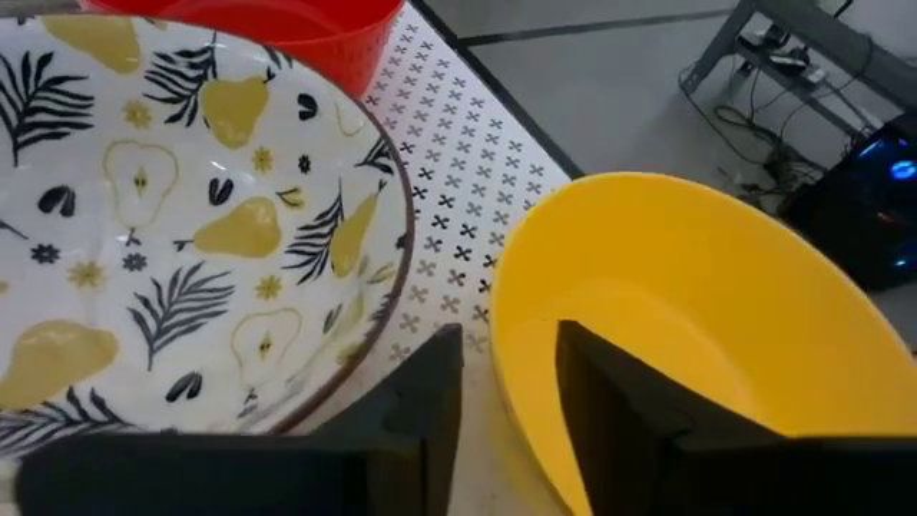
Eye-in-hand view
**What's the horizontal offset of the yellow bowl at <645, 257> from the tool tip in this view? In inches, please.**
right: 2.1

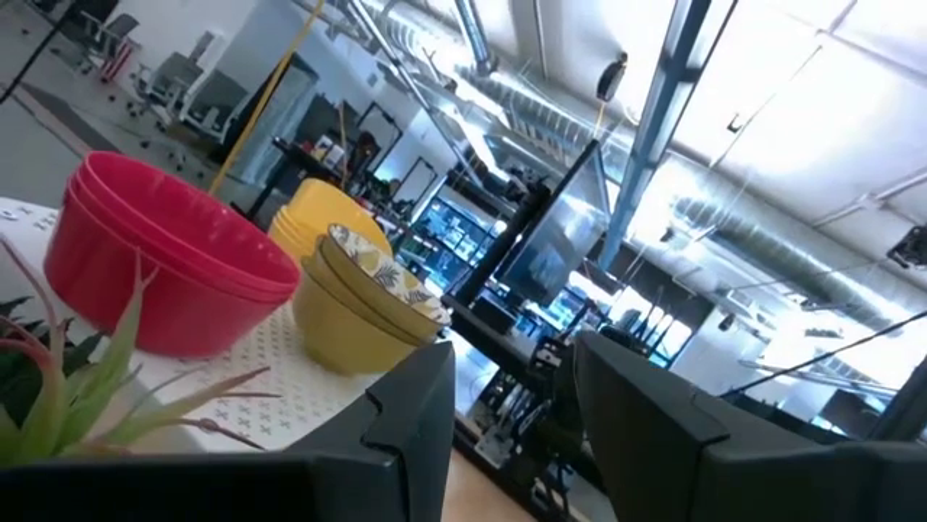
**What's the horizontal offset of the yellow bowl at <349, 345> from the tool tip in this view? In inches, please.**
left: 3.6

